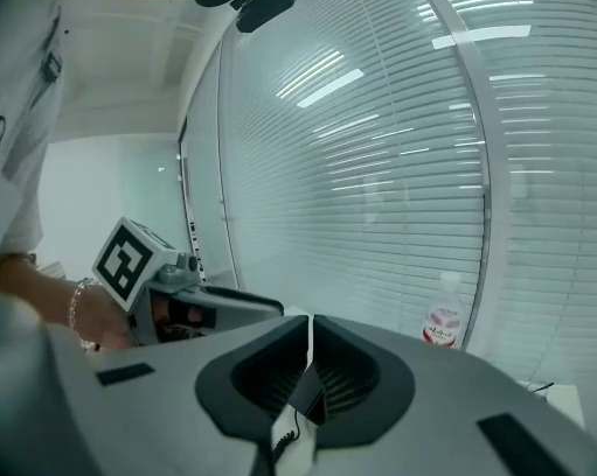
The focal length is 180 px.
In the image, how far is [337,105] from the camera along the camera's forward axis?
344 millimetres

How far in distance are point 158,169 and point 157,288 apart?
2587 mm

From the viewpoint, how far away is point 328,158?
399 mm

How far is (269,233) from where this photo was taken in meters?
0.639

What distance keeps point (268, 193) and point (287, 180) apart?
109mm

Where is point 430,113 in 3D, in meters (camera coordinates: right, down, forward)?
(0.223, -0.217, 0.216)

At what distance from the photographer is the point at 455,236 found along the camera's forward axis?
244 mm

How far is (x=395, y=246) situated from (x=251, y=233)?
1.834 ft

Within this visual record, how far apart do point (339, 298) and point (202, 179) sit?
3.632 feet

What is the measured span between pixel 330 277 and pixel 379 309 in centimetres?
16.0

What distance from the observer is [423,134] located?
0.238 meters

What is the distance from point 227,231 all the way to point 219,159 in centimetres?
36.7

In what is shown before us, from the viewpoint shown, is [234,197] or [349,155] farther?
[234,197]

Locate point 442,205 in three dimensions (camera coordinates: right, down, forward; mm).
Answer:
(253, -57, 251)

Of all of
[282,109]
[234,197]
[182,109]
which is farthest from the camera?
[182,109]

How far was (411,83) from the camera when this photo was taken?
0.716 ft

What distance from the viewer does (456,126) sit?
0.629 feet

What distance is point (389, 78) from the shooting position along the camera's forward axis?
0.243 meters

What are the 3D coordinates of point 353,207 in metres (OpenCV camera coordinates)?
(0.126, -0.072, 0.389)

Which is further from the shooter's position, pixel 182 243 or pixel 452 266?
pixel 182 243

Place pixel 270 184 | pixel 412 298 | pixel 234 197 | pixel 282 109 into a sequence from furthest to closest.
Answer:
pixel 234 197
pixel 270 184
pixel 282 109
pixel 412 298

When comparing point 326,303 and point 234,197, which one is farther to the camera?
point 234,197

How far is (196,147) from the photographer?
1120 millimetres
